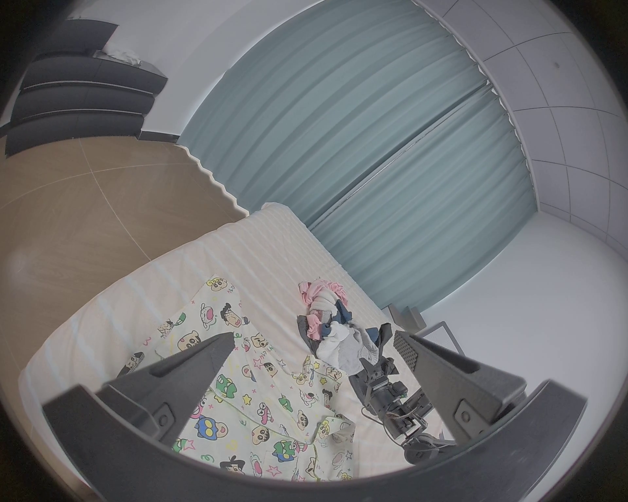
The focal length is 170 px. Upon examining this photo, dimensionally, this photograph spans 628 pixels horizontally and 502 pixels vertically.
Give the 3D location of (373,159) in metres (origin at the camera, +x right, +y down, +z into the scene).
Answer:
(0.492, -0.742, 1.237)

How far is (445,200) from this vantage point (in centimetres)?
129.0

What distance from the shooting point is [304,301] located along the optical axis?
65.7 cm

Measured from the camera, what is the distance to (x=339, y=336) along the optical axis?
0.50m

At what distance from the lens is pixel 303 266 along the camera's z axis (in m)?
0.84

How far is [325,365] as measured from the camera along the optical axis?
18.06 inches

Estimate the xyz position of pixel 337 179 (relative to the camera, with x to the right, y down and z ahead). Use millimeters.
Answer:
(197, -593, 1338)

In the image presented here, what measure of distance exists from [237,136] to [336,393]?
1835 millimetres

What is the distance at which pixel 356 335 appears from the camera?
573 mm

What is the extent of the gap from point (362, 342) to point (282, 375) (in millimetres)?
348

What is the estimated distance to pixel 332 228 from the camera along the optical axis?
1.52 metres

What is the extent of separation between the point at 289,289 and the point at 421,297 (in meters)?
1.83

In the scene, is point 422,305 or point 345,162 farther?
point 422,305

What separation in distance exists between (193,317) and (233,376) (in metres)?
0.15

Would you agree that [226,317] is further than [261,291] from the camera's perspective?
No

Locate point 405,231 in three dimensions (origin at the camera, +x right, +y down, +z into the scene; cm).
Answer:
(86.0, -17.5, 146.1)

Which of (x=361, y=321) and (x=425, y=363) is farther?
(x=361, y=321)

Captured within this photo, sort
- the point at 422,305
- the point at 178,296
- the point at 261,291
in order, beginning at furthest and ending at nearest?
the point at 422,305
the point at 261,291
the point at 178,296

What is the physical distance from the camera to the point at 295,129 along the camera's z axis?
1.21 m

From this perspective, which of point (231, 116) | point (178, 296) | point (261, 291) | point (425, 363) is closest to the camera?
point (425, 363)

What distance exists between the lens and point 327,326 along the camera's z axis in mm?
521

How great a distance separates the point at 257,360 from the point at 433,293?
2113 millimetres

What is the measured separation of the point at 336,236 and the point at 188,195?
4.200 ft
